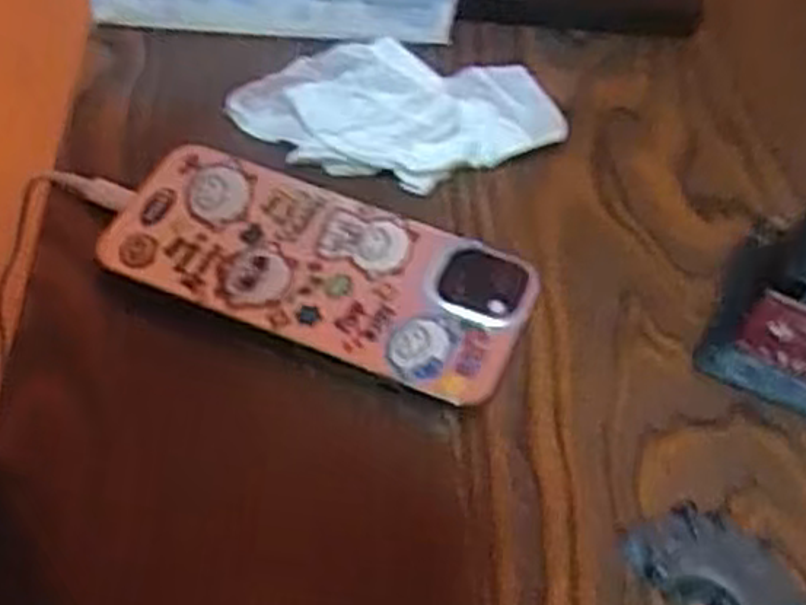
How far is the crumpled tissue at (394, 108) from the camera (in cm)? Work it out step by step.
Edges: (249, 82), (553, 145)
Physical size: about 11.9 cm
Size in pixels = sqrt((553 - 249)^2 + (145 - 82)^2) = 310 px
Focal length: about 1040 px
Distance = focal length * physical size / size in pixels = 1040 * 11.9 / 310 = 39.9 cm
